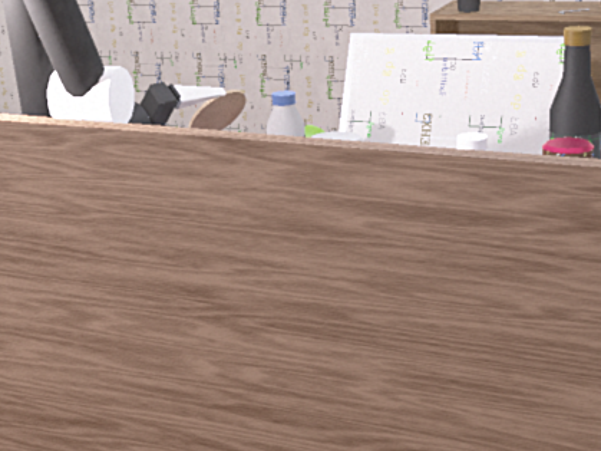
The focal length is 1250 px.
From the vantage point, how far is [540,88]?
162.7 cm

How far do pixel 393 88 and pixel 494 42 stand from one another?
0.15 m

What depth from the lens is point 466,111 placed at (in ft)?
5.44

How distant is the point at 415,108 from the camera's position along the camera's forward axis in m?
1.68

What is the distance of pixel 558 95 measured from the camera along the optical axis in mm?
1409

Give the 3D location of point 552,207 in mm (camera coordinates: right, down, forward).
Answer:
(181, -13, 894)

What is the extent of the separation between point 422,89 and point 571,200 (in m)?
0.81

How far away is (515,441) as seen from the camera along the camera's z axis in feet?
3.17

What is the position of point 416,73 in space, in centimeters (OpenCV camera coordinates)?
(15.7, -20.5, 168.9)

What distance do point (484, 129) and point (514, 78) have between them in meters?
0.08

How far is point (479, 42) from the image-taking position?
1.67 metres

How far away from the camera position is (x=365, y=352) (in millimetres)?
1003

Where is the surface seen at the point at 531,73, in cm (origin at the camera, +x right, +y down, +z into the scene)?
(30.3, -19.8, 163.4)

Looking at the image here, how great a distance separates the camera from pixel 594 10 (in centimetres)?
267.6

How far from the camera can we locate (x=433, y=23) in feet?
9.00
